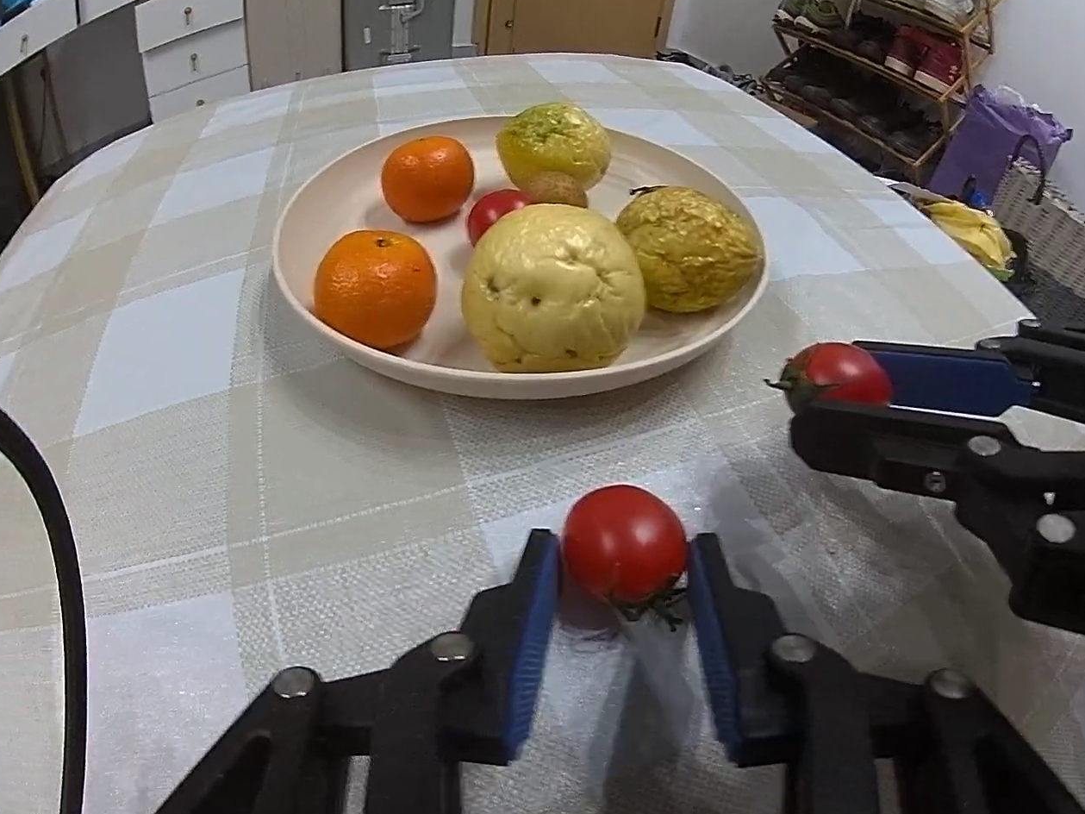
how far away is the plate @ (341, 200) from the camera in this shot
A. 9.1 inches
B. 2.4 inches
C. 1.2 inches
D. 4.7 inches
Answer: A.
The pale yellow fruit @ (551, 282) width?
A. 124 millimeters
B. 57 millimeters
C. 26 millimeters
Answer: B.
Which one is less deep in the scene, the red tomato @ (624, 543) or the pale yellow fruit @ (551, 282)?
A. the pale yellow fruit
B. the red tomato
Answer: B.
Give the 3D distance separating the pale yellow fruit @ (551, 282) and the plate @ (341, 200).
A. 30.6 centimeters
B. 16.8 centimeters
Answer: B.
